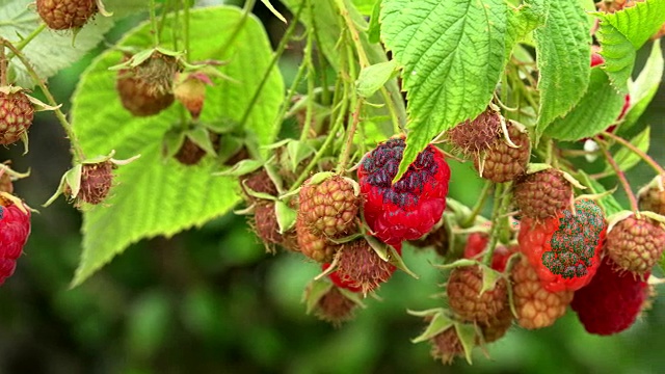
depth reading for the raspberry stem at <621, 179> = 34.7cm.
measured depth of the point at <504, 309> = 34.2cm.
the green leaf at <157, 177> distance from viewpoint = 41.0cm.
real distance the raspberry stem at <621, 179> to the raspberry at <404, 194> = 6.4cm.
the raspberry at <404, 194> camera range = 30.6cm.
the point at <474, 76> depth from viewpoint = 29.3cm.
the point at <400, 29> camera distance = 29.9cm.
